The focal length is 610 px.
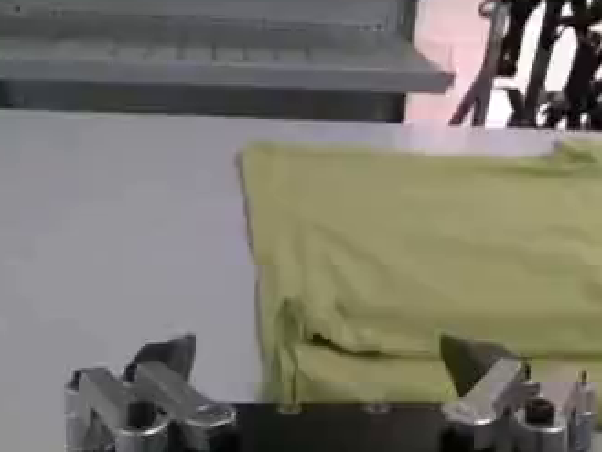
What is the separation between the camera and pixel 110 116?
545 millimetres

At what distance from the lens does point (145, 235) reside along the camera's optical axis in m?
0.359

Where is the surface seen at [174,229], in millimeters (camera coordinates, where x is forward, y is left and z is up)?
(367, 77, -2)

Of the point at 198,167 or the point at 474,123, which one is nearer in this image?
the point at 198,167

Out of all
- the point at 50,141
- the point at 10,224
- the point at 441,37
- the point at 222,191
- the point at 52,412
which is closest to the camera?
the point at 52,412

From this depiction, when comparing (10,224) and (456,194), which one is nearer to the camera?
(10,224)

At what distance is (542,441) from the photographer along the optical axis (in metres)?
0.132

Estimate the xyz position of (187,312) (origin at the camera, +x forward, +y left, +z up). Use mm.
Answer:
(295, 55, -42)

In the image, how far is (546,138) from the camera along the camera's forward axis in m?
0.586

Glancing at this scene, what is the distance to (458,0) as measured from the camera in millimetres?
1402

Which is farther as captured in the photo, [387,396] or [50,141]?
[50,141]

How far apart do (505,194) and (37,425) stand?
1.164 feet

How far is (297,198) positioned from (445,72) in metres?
0.729

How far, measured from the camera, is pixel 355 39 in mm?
1256

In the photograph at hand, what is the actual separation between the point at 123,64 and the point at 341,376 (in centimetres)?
85.5

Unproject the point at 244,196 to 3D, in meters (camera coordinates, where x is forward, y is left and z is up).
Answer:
(0.417, 0.039, 0.021)

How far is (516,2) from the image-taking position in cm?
125.7

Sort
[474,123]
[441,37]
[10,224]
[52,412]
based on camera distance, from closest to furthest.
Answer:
[52,412], [10,224], [474,123], [441,37]

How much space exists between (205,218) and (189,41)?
85.0 cm

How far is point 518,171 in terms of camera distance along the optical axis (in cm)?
49.8

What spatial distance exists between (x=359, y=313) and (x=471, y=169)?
0.237 m

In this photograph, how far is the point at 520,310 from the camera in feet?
1.053

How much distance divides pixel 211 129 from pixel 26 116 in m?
0.166
